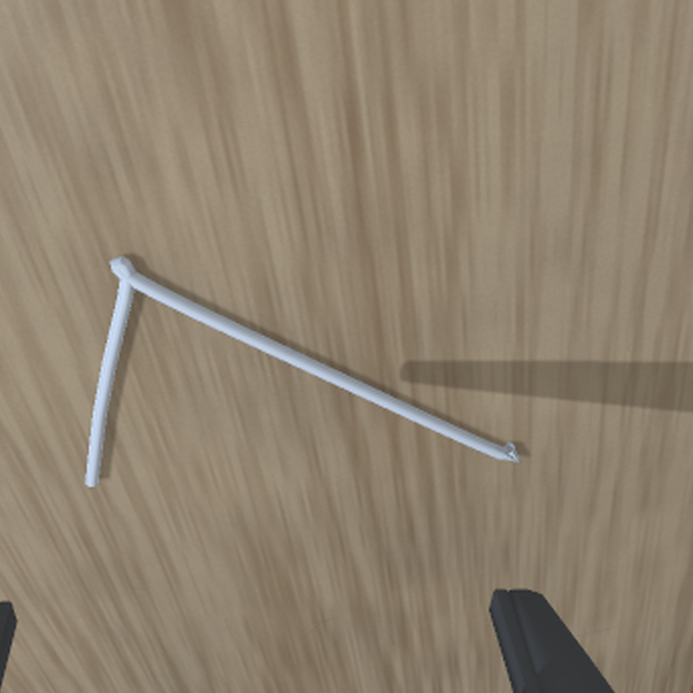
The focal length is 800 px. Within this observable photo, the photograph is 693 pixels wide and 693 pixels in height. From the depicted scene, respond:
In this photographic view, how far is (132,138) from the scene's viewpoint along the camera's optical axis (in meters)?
0.160

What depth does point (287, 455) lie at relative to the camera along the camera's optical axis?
0.217 m

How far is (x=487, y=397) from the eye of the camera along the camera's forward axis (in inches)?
8.38

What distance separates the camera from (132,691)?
27.5 centimetres

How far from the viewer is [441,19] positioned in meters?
0.155

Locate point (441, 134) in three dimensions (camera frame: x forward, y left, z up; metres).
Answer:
(0.169, -0.019, 0.044)

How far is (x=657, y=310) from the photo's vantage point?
20.3cm

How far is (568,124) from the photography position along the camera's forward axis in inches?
6.74

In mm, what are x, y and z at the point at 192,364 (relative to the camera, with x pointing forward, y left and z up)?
(195, 38, -4)

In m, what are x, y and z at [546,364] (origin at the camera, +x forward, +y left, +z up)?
(0.209, -0.050, -0.005)

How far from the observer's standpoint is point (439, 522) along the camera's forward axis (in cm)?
23.9

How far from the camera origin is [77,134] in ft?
0.519
